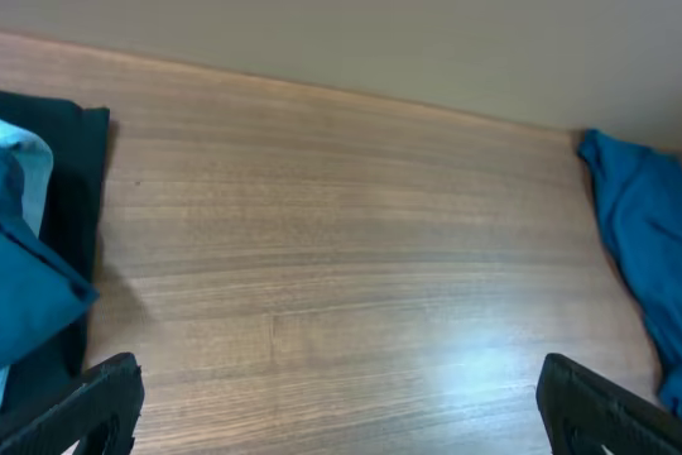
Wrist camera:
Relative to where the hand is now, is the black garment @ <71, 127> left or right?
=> left
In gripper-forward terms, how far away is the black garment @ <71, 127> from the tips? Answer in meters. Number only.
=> 0.290
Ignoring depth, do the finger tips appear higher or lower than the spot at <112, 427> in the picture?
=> higher
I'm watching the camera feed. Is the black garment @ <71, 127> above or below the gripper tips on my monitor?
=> above
